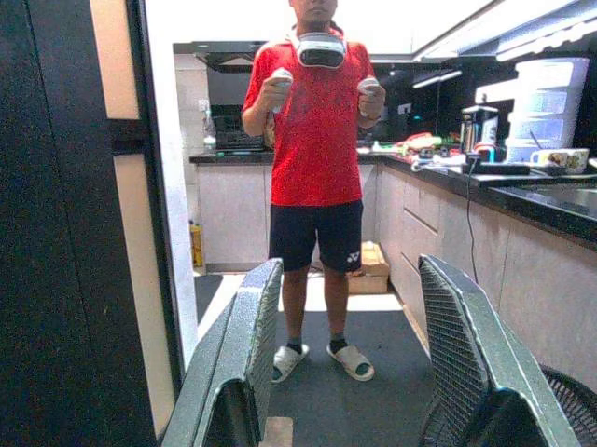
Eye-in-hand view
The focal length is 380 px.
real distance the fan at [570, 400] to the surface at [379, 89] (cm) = 90.4
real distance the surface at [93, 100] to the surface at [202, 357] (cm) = 35.7
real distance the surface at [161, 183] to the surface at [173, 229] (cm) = 14.7
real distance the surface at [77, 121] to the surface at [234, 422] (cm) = 34.4
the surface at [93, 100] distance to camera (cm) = 35.3
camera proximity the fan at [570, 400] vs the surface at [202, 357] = surface at [202, 357]
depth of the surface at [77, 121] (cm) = 33.3
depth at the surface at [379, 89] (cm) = 115.4
